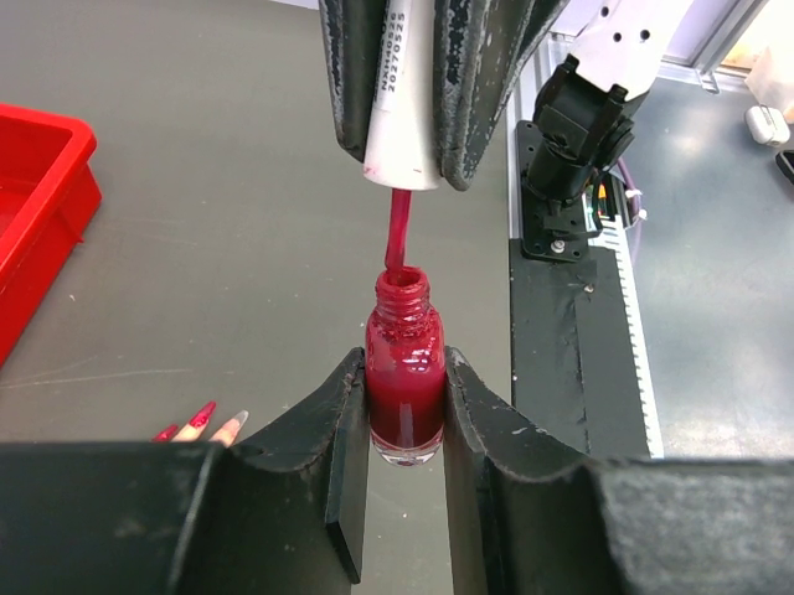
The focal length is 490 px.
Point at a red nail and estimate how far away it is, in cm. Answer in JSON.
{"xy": [200, 420], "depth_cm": 34.6}
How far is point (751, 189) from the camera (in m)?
0.585
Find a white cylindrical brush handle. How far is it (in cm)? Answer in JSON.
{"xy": [401, 154], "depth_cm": 9.2}
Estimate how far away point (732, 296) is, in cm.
49.5
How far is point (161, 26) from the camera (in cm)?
58.3
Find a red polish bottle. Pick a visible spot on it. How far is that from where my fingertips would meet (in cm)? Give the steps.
Where the fingertips would meet: at (406, 360), depth ≈ 14.9 cm
Red polish bottle: at (406, 372), depth ≈ 11.0 cm
Ahead = object depth - fingertip depth = 11.0 - 14.9 = -3.9 cm
Right of the fingertips ≈ 0.0 cm
Down from the fingertips ≈ -0.2 cm
Distance = sqrt(ahead^2 + right^2 + down^2) = sqrt((-3.9)^2 + 0.0^2 + (-0.2)^2) = 3.9 cm
